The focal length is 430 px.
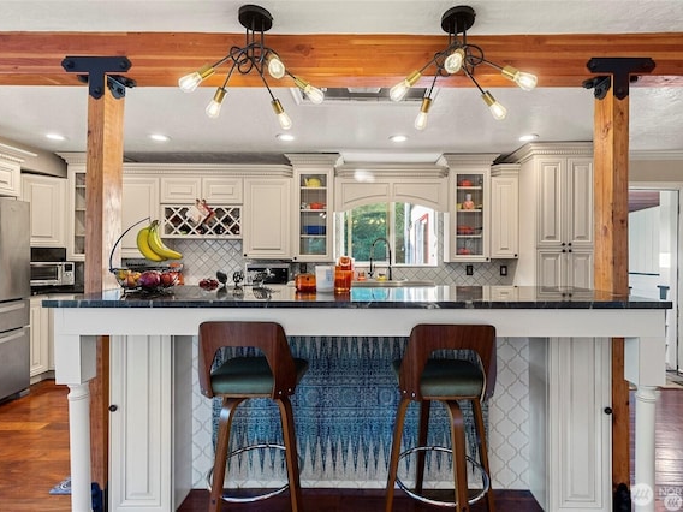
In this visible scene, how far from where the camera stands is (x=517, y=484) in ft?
7.24

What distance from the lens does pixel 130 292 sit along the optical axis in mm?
2024

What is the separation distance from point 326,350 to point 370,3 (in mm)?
1664

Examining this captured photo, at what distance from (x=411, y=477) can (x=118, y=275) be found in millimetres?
1782

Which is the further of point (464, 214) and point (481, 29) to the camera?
point (464, 214)

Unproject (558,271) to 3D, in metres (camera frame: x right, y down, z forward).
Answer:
(2.17, 0.15, 4.21)

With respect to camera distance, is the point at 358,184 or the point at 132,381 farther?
the point at 358,184

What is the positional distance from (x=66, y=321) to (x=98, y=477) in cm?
82

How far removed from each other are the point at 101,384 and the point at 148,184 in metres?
3.18

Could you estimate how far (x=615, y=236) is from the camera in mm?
2057

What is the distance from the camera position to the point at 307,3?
1.94 m

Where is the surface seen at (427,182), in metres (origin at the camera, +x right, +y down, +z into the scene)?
(0.96, -0.82, 4.73)

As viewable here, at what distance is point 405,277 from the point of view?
16.4 feet

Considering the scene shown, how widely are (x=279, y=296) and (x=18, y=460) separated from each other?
219 centimetres

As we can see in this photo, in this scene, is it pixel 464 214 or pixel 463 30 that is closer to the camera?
pixel 463 30

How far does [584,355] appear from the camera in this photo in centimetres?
201

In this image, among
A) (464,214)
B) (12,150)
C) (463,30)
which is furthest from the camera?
(464,214)

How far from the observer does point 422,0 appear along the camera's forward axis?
190cm

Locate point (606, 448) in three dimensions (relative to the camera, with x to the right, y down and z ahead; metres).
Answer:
(1.26, 0.92, 2.00)

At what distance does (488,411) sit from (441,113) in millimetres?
2226

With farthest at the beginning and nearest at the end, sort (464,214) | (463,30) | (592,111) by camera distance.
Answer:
1. (464,214)
2. (592,111)
3. (463,30)

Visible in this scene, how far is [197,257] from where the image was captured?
16.6ft

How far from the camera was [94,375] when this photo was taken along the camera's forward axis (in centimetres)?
189
